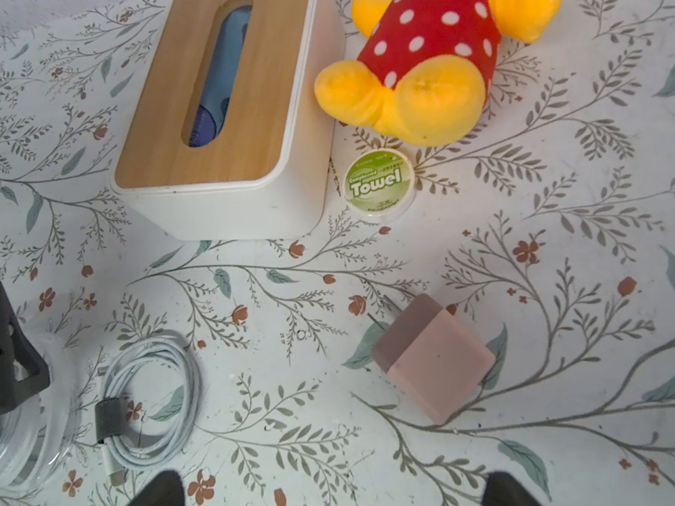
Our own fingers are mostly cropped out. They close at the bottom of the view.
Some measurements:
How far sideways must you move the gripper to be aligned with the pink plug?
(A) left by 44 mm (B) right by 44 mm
B
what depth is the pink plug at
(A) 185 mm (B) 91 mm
A
